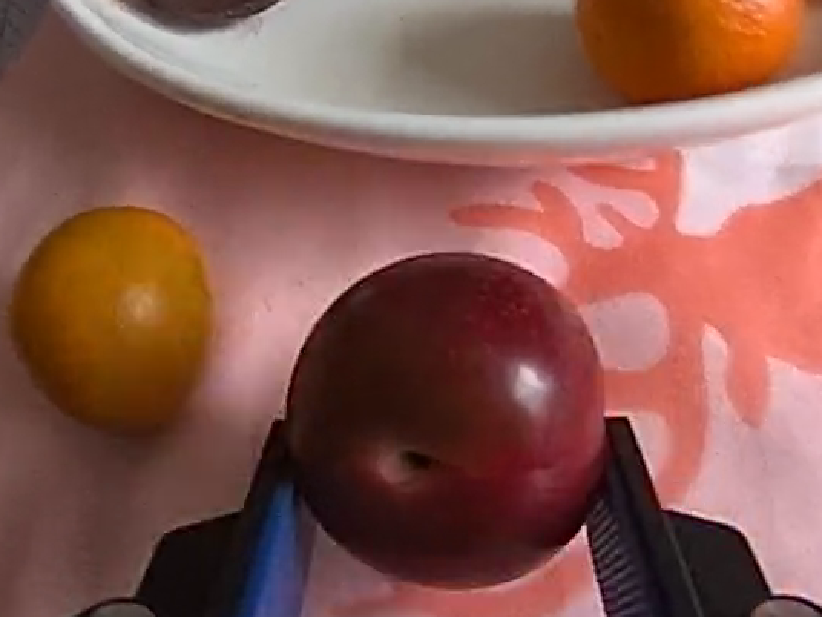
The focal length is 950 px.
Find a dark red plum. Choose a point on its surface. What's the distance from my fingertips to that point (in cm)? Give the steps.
Where the fingertips would meet: at (466, 469), depth: about 12.9 cm
Dark red plum: at (447, 421), depth: about 9.7 cm
Ahead = object depth - fingertip depth = 9.7 - 12.9 = -3.2 cm
Right of the fingertips: about -0.2 cm
Down from the fingertips: about -1.4 cm
Distance = sqrt(ahead^2 + right^2 + down^2) = sqrt((-3.2)^2 + (-0.2)^2 + (-1.4)^2) = 3.5 cm
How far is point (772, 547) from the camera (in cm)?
13.2
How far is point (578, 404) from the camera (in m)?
0.10
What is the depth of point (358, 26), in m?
0.20
